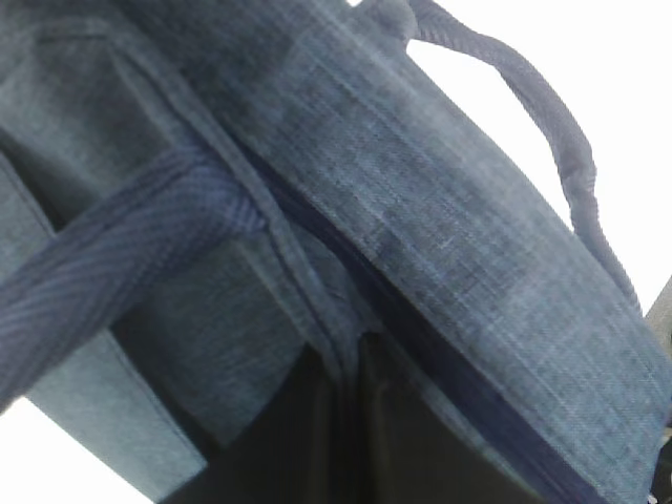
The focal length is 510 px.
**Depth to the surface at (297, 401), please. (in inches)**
around 3.4 inches

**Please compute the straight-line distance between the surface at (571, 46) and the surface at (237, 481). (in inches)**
around 12.6 inches

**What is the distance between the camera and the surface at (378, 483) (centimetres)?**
around 6.6 centimetres

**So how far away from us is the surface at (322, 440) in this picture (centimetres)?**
around 7.7 centimetres

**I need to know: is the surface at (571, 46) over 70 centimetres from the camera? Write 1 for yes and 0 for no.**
0

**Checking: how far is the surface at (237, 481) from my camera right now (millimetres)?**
around 66 millimetres

